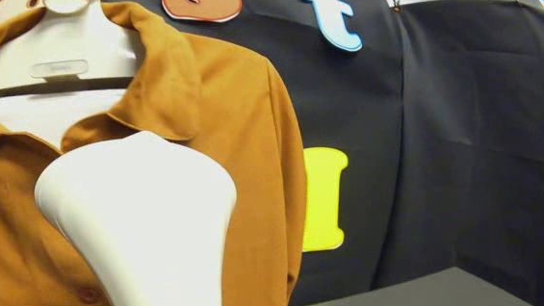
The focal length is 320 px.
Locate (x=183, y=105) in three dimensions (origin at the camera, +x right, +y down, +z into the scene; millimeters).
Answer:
(-65, -44, 236)

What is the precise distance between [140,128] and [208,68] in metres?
0.097

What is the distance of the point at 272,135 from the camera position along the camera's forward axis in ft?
0.948

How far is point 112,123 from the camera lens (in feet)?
0.686

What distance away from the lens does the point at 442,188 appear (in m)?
1.025

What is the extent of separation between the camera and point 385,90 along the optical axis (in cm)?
106.1

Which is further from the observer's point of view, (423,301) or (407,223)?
(407,223)

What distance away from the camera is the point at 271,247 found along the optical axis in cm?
26.4

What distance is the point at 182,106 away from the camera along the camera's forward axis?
0.771ft

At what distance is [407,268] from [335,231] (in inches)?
15.62

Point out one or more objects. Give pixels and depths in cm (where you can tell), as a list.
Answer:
- white garment steamer (150, 259): 10.2 cm
- white hanger (60, 58)

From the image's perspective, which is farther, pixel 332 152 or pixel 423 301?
pixel 332 152

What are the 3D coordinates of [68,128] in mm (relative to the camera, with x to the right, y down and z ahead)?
(-143, -29, 196)

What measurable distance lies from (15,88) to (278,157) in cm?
23.6

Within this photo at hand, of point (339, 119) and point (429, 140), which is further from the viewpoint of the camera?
point (429, 140)

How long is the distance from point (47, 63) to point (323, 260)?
92.8 cm

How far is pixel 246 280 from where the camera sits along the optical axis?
25.1 centimetres

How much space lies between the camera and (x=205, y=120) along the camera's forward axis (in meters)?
0.252
